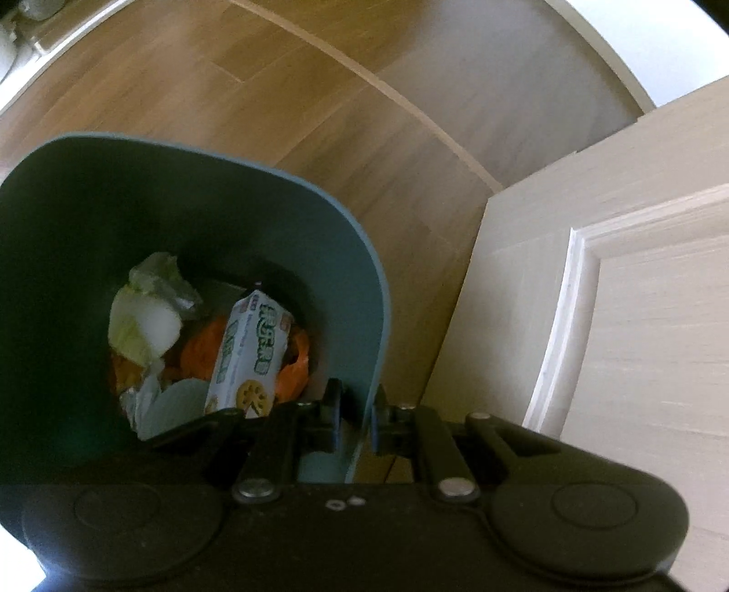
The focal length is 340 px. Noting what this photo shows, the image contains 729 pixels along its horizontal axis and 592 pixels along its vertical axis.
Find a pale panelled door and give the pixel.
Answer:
(615, 296)

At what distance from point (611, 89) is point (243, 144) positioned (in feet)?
4.12

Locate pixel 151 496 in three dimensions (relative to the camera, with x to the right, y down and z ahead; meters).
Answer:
(-0.036, 0.033, 0.041)

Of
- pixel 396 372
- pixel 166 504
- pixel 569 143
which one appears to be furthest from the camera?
pixel 569 143

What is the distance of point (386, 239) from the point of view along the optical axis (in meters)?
0.43

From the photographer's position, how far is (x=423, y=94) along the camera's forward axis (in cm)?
48.5

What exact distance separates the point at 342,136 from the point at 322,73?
142 millimetres

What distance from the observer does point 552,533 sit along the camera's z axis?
0.03 metres

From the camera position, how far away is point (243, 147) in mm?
392

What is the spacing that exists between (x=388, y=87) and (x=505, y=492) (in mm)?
574

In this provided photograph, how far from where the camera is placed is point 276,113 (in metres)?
0.41

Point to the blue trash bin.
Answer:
[274, 182]

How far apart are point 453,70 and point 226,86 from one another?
42.5 centimetres

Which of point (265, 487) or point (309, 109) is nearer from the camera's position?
point (265, 487)

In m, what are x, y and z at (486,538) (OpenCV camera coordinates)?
(0.018, 0.035, 0.038)

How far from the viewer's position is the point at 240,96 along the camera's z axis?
15.79 inches

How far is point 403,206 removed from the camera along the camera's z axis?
1.450 feet

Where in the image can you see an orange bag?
(201, 355)

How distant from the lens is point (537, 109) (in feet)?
1.88

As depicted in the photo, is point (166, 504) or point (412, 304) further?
point (412, 304)

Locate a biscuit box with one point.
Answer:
(246,360)
